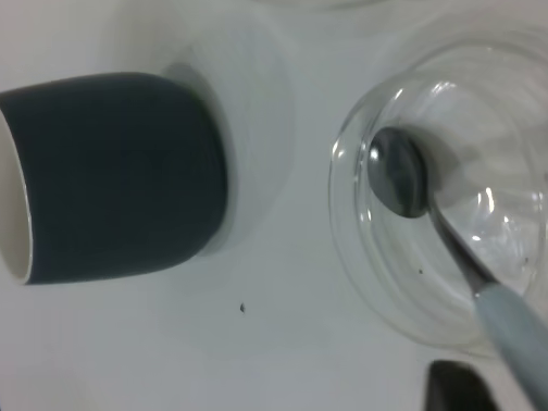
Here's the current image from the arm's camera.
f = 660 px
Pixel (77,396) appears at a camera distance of fifty-five centimetres.
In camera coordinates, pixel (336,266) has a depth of twenty-four centimetres.
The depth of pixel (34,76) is fifty centimetres.
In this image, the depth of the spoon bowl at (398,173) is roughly twenty centimetres.
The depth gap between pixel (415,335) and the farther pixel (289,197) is four centimetres.
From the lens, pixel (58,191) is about twenty-five centimetres away.
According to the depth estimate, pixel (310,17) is twenty-three centimetres from the camera.
